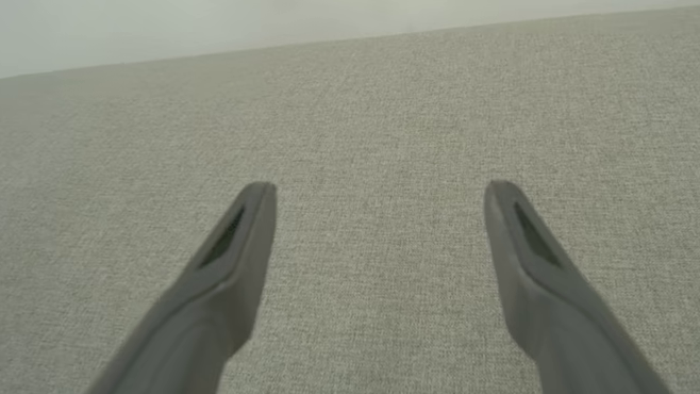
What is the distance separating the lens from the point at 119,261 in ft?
0.87

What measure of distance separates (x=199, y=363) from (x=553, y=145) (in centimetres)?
21.8

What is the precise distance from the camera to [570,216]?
21.6cm

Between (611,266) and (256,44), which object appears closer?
(611,266)

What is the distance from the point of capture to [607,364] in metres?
0.07

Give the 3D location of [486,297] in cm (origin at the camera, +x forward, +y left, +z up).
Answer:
(19.9, -5.3, -3.9)

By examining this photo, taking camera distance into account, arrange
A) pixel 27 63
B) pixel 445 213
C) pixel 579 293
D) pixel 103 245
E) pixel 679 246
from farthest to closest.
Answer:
1. pixel 27 63
2. pixel 103 245
3. pixel 445 213
4. pixel 679 246
5. pixel 579 293

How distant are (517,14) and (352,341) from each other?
0.43 metres

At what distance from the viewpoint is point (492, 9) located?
516mm

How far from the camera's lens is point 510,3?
507 millimetres

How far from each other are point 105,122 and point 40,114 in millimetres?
84

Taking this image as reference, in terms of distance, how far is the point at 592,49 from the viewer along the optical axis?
1.023 feet

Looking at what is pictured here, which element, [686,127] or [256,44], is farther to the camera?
[256,44]

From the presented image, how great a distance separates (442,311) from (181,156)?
19.6 cm

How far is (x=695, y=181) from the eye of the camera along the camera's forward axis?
0.21m

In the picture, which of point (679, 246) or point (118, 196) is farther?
point (118, 196)

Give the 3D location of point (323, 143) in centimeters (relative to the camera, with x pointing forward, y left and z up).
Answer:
(29.7, 1.5, 3.1)

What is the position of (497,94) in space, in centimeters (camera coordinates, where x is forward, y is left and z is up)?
(29.7, -8.6, 6.1)

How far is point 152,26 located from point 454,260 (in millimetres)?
536

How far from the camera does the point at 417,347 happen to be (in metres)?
0.19

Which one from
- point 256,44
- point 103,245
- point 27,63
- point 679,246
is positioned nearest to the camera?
point 679,246

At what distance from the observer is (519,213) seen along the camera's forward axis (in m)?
0.10

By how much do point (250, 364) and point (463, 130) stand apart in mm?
159
